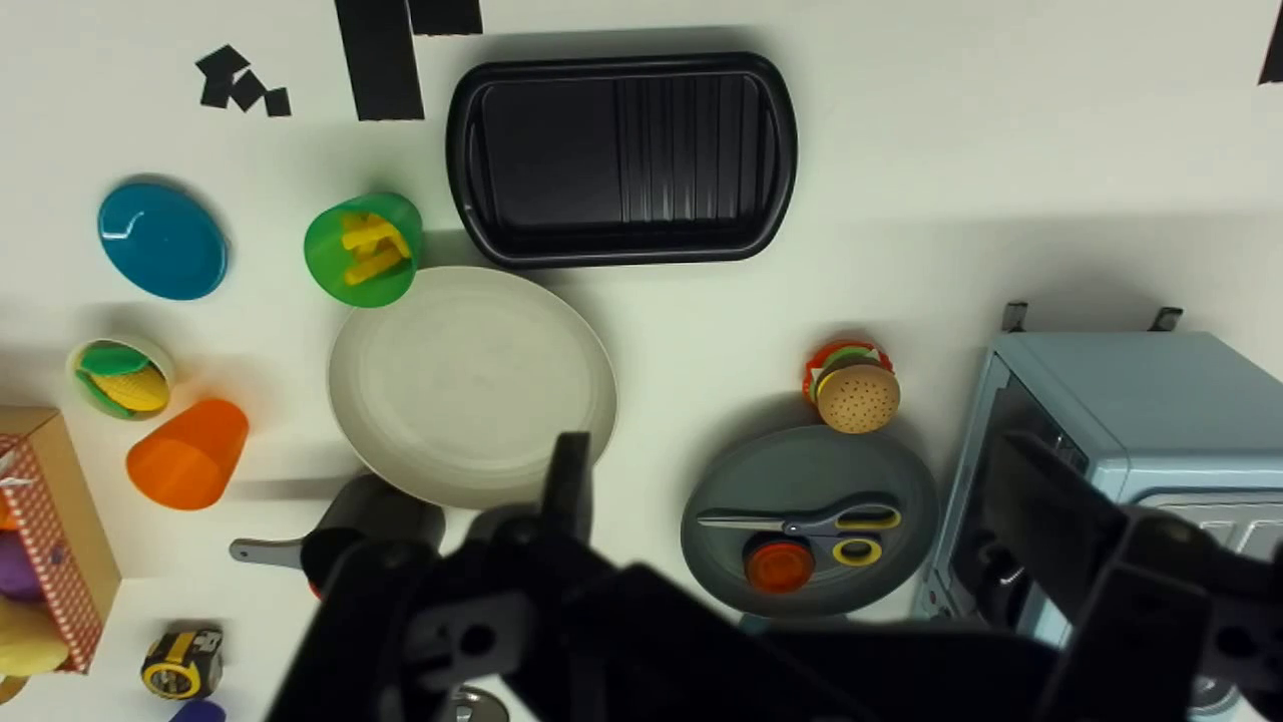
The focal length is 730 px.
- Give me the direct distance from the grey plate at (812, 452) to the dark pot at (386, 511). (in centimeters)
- 39.7 cm.
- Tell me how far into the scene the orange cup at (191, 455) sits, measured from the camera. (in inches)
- 24.1 in.
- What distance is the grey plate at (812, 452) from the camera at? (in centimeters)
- 69.4 cm.
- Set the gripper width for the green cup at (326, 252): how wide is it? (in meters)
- 0.081 m.
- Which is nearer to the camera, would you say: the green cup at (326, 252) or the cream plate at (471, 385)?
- The green cup.
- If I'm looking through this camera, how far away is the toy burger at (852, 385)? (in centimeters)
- 60.2 cm.
